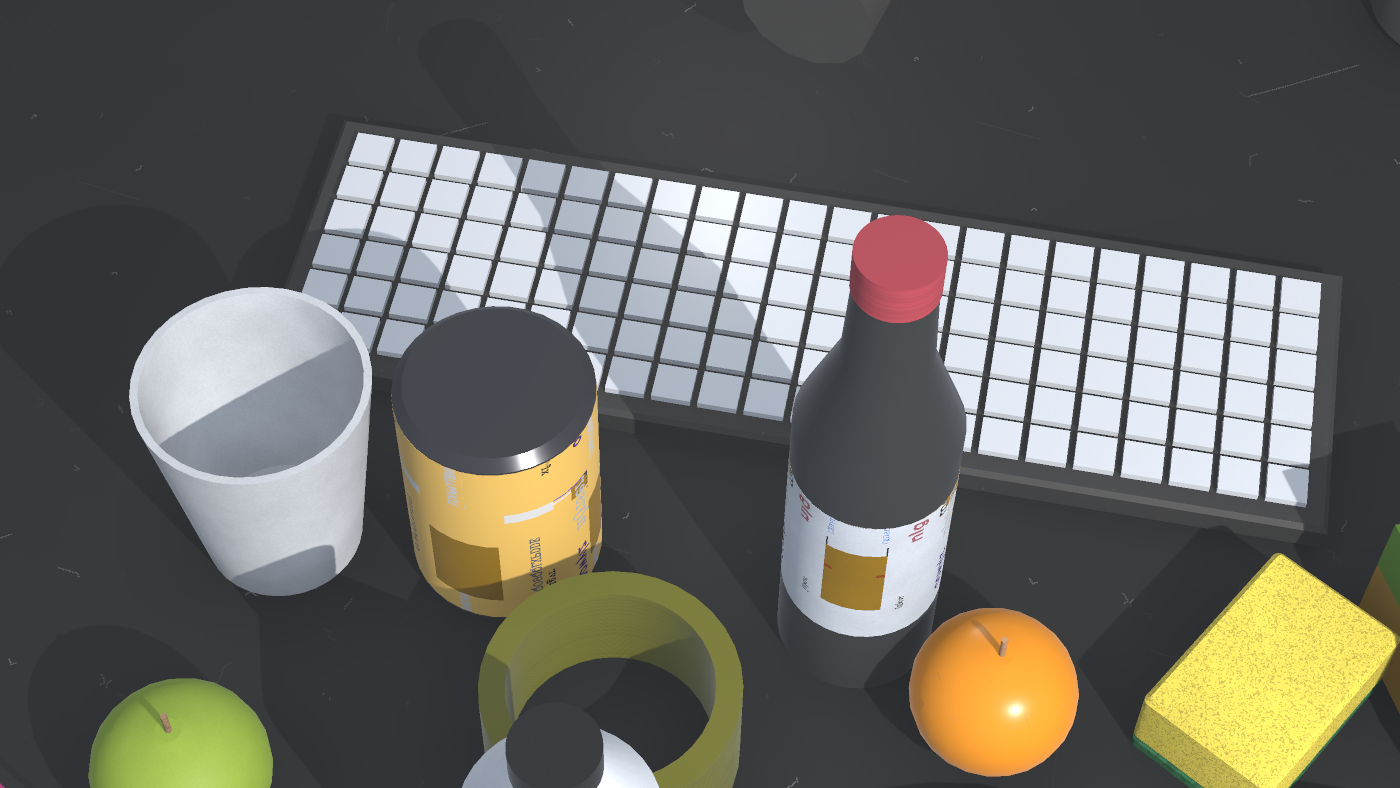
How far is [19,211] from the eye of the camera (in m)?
1.10

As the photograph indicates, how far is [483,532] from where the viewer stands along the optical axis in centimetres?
92.8

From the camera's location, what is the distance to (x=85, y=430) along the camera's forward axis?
3.386 ft

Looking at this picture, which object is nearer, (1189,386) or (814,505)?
(814,505)

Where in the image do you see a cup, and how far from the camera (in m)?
[256,419], 0.996 m

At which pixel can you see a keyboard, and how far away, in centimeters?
(764, 301), 105.6 centimeters

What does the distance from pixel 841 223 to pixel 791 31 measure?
0.277 feet

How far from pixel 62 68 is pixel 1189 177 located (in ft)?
1.66

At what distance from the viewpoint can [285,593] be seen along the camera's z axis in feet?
3.24

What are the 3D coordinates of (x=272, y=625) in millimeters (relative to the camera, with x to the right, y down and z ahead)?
(-165, 89, 981)

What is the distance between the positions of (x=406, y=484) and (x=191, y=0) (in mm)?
336

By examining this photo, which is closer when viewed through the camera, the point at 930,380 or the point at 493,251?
the point at 930,380

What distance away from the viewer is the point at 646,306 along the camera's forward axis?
105.0 cm

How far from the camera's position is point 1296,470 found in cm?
100.8

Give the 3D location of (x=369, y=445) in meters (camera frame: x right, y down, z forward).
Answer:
(-0.134, 0.021, 1.029)

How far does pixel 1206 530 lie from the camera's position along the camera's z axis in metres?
1.01

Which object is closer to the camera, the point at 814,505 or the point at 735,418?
the point at 814,505

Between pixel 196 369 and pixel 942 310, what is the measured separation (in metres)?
0.30

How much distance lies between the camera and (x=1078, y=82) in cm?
114.6
